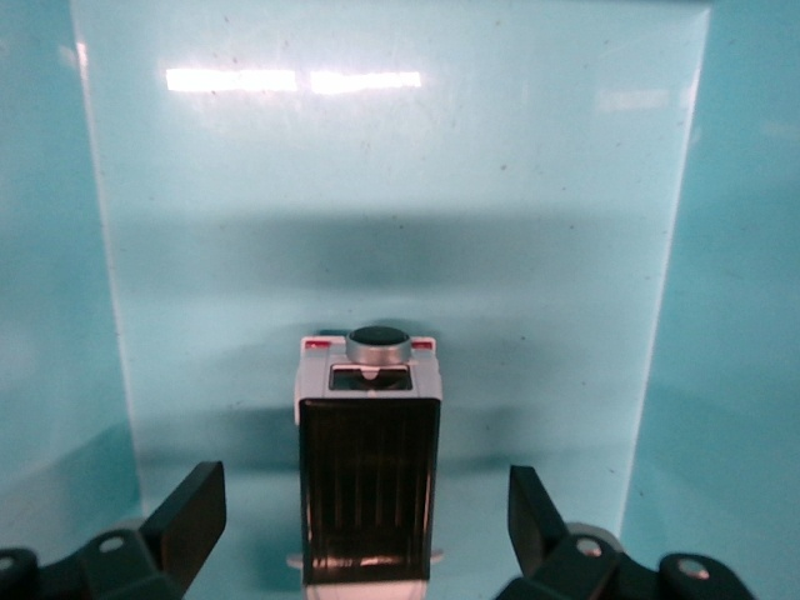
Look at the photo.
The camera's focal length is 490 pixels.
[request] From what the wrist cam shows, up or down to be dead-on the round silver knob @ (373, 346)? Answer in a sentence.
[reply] Judging by the wrist camera, the tool tip reaches alignment with the round silver knob @ (373, 346) by moving up.
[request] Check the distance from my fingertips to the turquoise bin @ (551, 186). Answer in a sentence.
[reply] Measured at the fingertips, my distance to the turquoise bin is 4.9 inches.
